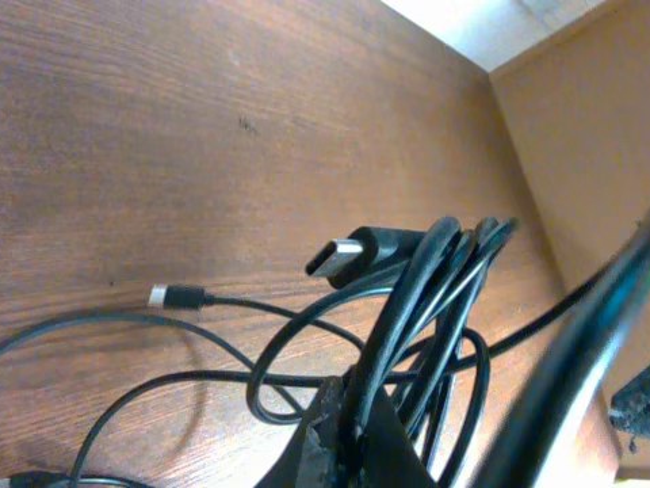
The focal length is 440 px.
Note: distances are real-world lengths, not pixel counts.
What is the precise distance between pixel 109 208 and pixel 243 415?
0.15 m

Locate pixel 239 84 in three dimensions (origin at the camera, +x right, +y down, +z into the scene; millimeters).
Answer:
(-70, -131, 368)

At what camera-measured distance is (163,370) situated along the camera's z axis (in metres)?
0.25

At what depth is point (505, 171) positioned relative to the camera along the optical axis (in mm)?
797

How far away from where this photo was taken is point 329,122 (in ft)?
1.45

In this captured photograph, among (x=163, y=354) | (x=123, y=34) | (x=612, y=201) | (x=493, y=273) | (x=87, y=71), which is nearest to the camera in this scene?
(x=163, y=354)

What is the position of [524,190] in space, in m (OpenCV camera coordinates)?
(0.398, -0.107, 0.845)

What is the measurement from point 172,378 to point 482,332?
0.40 meters

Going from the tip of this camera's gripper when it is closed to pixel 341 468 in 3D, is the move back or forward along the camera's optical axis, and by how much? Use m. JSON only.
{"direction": "back", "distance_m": 0.033}

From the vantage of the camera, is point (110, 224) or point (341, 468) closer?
point (341, 468)

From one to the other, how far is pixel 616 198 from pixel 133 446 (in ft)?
2.82

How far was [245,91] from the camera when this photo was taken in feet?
1.22

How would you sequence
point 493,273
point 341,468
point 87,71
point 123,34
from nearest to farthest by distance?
point 341,468
point 87,71
point 123,34
point 493,273

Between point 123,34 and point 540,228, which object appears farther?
point 540,228

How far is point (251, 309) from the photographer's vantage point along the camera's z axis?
1.000 ft

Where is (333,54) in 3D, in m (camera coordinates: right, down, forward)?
(0.011, -0.211, 0.491)

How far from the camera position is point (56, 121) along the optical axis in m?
0.26

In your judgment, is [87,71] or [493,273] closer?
[87,71]

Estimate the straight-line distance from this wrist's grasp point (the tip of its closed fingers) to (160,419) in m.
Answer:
0.18

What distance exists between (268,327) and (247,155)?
0.14 m

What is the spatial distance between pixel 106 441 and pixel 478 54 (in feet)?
2.90

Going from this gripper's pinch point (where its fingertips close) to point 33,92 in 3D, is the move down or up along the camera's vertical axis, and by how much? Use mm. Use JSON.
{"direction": "up", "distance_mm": 117}

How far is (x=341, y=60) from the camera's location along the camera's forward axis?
498 mm

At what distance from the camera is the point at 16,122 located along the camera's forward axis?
0.793 feet

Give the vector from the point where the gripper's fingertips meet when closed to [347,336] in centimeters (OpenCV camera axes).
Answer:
(1.2, 4.1, 25.9)

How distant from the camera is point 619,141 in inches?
30.14

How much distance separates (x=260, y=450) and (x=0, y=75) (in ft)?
0.84
